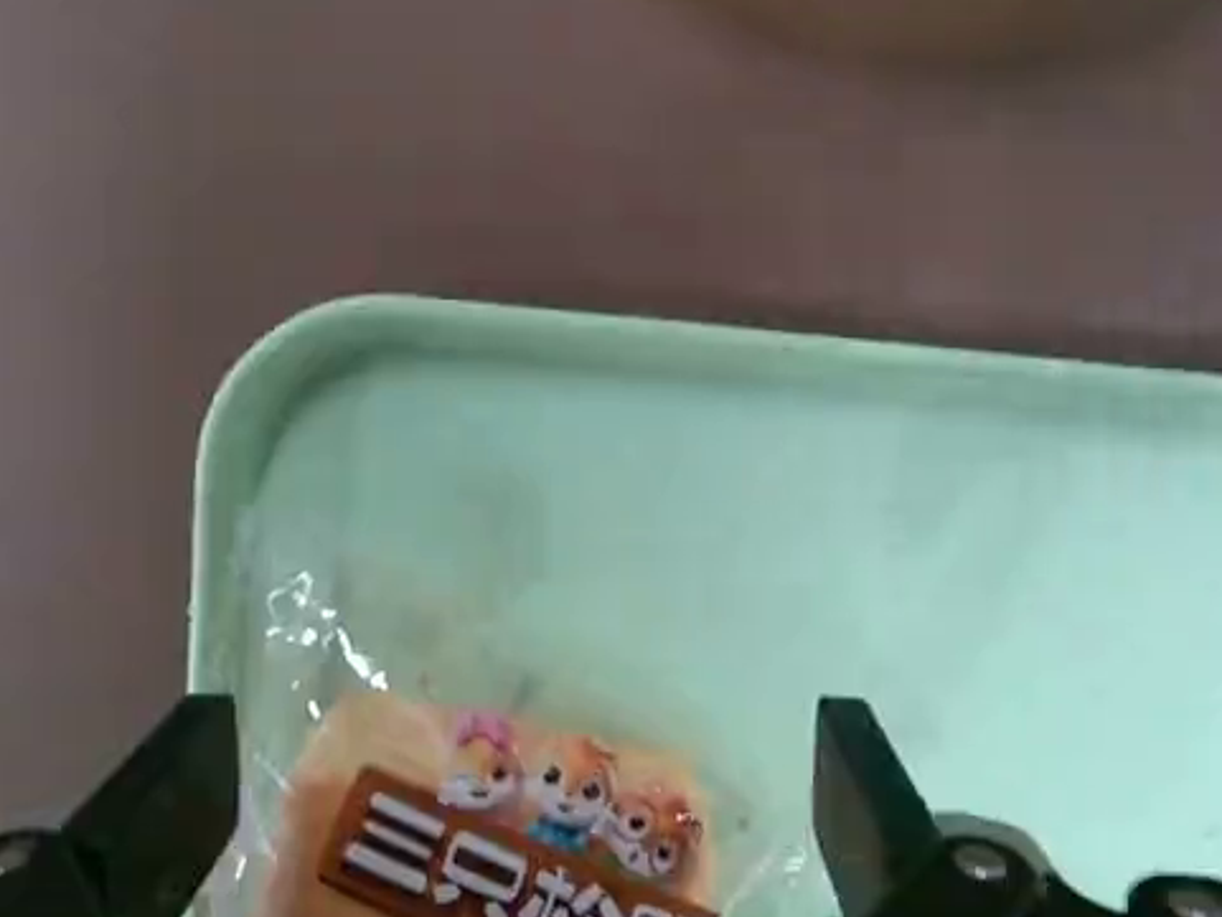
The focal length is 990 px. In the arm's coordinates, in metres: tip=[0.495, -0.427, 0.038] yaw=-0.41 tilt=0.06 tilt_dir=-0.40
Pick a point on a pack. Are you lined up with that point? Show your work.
Pack: pixel (517, 859)
Going straight down, the gripper lands at: (531, 711)
Gap right in the image ≈ -0.002 m
Gap up in the image ≈ -0.017 m
Image right, in the arm's axes = (cos(yaw), sin(yaw)) = (cos(-0.41), sin(-0.41)) = (0.917, -0.399)
Image up, in the arm's axes = (-sin(yaw), cos(yaw)) = (0.399, 0.917)
Move = gap right × image right + gap up × image up = -0.002 × (0.917, -0.399) + (-0.017) × (0.399, 0.917) = (-0.009, -0.015) m
Target = tip + move = (0.495, -0.427) + (-0.009, -0.015) = (0.486, -0.442) m
Distance to move = √((-0.009)² + (-0.015)²) = 0.017 m
Lined up (within 0.02 m)? 0.017 < 0.02, so yes
